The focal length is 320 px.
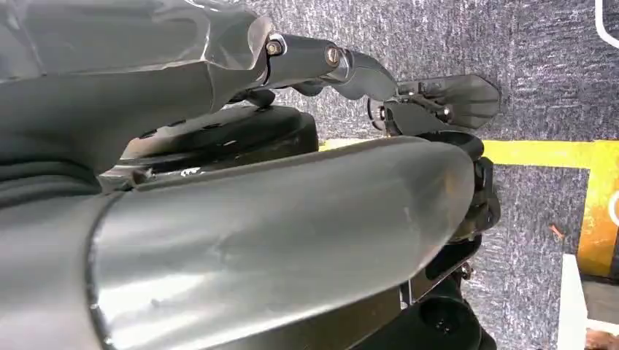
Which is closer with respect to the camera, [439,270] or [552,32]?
[439,270]

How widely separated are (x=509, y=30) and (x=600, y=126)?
213 mm

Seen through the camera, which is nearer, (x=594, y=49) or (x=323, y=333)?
(x=323, y=333)

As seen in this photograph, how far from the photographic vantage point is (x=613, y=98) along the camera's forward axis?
0.487 metres

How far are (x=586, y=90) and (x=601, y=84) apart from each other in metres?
0.018

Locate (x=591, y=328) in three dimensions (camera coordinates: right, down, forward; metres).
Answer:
(0.440, 0.236, 0.489)

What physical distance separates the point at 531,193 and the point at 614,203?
0.116m

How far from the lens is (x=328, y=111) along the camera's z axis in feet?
2.572

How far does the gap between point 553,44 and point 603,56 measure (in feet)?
0.220

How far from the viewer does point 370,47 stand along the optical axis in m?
0.667

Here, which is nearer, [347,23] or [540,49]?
[540,49]

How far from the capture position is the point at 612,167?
51.6 centimetres

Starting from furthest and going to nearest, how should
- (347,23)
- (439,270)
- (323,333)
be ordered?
1. (347,23)
2. (439,270)
3. (323,333)

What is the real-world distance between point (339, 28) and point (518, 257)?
61.6cm

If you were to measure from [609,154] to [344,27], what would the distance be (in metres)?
0.530

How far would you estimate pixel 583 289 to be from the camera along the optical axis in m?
0.550

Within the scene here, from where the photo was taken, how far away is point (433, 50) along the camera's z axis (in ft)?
1.963

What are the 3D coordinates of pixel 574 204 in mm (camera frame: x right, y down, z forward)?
(477, 50, 563)

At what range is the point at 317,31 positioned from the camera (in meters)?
0.717

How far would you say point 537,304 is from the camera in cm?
67.8

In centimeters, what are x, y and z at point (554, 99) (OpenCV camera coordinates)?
(40.9, -12.9, 52.2)

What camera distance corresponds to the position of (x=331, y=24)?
0.693 metres

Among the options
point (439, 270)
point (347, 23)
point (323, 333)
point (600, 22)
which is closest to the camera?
point (323, 333)
